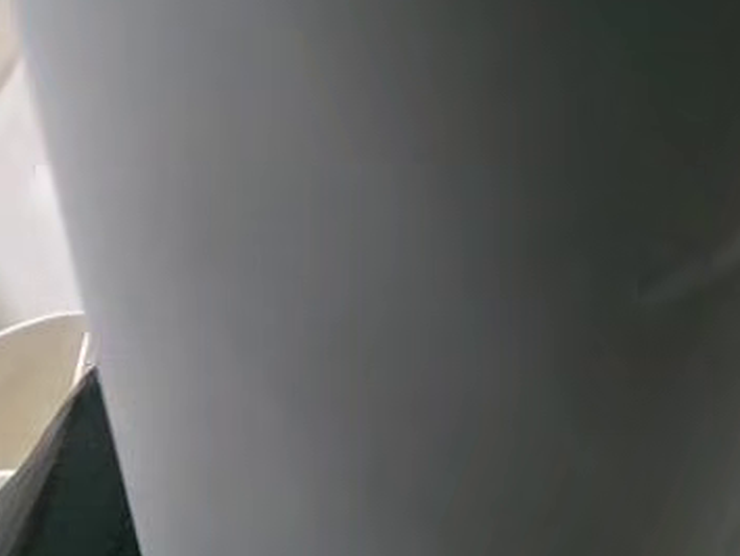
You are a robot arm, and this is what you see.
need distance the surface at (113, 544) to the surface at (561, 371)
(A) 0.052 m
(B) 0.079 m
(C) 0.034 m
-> C
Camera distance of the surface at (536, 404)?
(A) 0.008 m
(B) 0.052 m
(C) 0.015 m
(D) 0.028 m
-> B
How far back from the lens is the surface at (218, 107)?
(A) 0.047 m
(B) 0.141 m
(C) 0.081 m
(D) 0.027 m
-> A
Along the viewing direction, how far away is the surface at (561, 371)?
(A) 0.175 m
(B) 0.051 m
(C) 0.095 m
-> B
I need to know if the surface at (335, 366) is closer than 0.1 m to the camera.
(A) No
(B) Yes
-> B
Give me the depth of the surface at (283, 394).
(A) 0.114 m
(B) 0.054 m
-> B
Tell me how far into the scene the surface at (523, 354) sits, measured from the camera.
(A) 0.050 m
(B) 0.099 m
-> A
